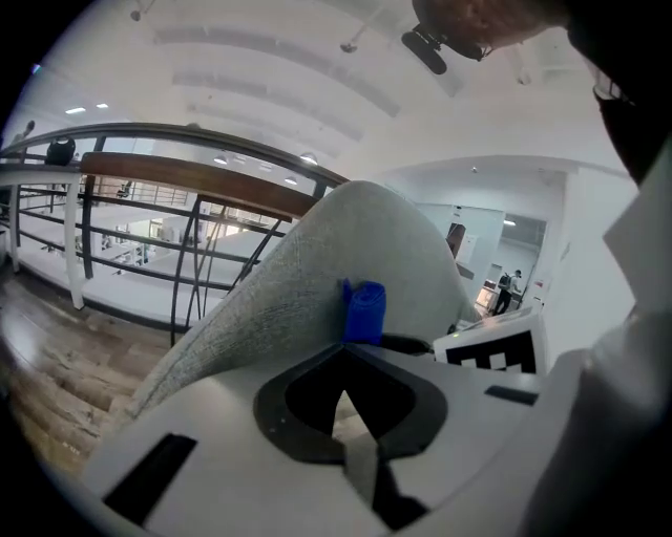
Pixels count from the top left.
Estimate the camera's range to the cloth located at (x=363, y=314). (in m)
0.169 m
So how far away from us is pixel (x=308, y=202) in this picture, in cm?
18.3 cm
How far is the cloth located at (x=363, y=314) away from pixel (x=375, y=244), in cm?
8.4 cm
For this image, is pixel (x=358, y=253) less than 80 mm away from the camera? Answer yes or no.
No
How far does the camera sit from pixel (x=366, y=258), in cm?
18.5 cm
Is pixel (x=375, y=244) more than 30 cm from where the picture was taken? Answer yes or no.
No
